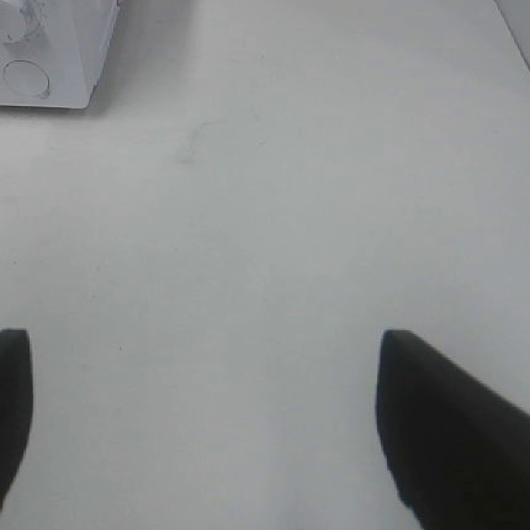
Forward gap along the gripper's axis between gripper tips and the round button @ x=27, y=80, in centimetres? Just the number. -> 40.7
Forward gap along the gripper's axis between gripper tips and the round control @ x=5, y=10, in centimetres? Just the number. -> 35.9
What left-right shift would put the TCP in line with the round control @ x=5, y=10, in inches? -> left by 5.3
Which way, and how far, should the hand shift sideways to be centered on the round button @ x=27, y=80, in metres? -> left by 0.137
